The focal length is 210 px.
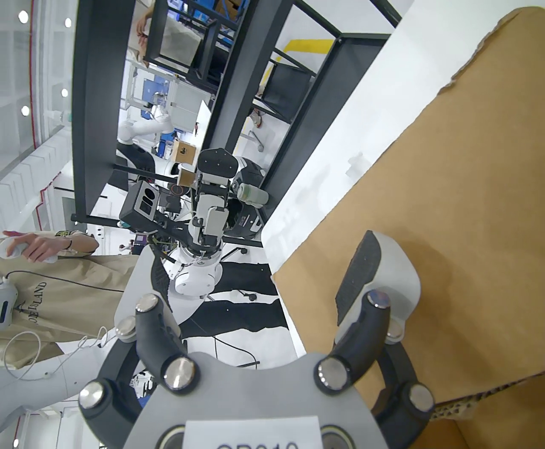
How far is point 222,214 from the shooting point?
0.306 m

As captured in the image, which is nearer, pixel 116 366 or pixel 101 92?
pixel 116 366

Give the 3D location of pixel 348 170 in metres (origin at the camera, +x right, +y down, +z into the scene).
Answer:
(0.150, -0.101, 0.371)

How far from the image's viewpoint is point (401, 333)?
0.247 ft

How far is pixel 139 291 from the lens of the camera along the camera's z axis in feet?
0.302

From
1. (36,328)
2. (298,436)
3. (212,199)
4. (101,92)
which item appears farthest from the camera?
(36,328)

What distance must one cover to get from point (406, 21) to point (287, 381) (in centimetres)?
50.9

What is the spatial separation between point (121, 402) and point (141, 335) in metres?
0.021

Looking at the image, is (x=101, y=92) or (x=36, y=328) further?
(x=36, y=328)

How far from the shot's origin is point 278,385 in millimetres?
61

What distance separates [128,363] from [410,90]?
0.428 metres

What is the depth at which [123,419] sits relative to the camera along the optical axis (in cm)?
6.1

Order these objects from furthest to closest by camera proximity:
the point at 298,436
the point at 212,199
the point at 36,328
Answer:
the point at 36,328 > the point at 212,199 > the point at 298,436

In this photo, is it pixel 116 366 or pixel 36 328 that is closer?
pixel 116 366

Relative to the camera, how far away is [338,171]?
392 mm

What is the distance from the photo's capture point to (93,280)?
27.68 inches

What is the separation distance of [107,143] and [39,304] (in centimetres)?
56.2

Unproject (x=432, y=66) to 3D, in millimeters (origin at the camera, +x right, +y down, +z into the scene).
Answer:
(236, -227, 264)

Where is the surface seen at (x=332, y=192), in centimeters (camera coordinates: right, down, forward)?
(12.8, -6.4, 39.5)

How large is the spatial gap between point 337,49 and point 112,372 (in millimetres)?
1069

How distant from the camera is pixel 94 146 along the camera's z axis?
51.9 centimetres

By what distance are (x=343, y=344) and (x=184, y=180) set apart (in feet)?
2.775

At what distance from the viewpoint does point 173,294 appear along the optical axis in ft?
1.348
